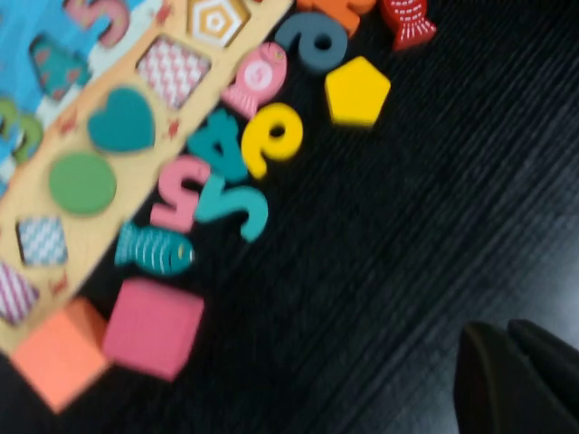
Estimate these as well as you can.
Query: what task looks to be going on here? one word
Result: Puzzle
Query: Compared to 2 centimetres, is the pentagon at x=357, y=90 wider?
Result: yes
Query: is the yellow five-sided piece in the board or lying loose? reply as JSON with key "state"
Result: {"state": "loose"}
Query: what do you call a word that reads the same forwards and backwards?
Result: It's called a palindrome.
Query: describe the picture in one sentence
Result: Colorful number, fish and shape pieces lie on a dark surface beside a light wooden board, with two cubes at the lower left and a dark gripper at the lower right.
